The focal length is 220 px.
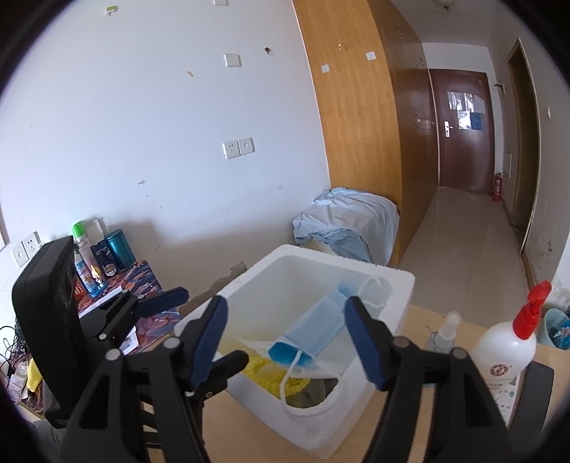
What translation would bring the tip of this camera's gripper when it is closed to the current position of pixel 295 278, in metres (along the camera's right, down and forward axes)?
(0.012, 0.010, 0.147)

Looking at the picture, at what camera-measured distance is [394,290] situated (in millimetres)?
177

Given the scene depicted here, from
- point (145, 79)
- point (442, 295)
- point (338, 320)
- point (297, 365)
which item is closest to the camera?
point (297, 365)

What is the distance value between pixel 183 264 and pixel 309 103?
1.319 meters

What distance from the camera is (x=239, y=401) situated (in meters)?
0.113

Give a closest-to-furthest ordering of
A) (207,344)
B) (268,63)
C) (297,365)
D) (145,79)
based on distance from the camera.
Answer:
(207,344) < (297,365) < (145,79) < (268,63)

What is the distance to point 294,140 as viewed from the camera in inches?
51.28

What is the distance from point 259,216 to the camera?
125.7 cm

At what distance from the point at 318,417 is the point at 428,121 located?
294.3cm

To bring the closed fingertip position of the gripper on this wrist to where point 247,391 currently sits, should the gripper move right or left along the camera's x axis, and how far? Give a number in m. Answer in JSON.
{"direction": "left", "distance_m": 0.027}

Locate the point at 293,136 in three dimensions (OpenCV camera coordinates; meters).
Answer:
(0.051, -0.683, 1.290)

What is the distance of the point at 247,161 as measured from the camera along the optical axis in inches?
43.64

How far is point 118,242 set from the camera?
0.669 metres

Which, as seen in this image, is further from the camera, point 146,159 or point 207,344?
point 146,159

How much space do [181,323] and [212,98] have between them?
1070mm

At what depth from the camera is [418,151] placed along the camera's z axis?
5.073 feet

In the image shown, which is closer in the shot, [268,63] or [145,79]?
[145,79]

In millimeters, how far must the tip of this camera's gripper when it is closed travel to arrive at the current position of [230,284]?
125

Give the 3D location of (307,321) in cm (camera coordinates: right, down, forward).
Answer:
(2.4, 8.7, 23.0)

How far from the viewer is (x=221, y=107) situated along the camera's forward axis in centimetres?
91.3

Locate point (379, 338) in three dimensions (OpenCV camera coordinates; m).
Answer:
(0.039, 0.040, 0.079)

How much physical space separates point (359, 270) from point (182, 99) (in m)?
1.038

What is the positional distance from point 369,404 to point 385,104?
57.22 inches

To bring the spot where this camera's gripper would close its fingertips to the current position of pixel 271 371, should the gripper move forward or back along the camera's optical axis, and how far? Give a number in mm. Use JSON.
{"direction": "forward", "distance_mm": 38}

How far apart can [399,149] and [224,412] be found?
1.480m

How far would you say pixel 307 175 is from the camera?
1.461 meters

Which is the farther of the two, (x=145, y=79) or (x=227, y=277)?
(x=227, y=277)
